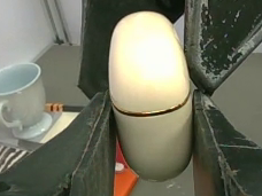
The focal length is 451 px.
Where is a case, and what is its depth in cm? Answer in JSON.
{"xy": [149, 94], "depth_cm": 11.5}
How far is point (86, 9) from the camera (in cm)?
22.4
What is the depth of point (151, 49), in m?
0.119
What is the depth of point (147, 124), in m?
0.116
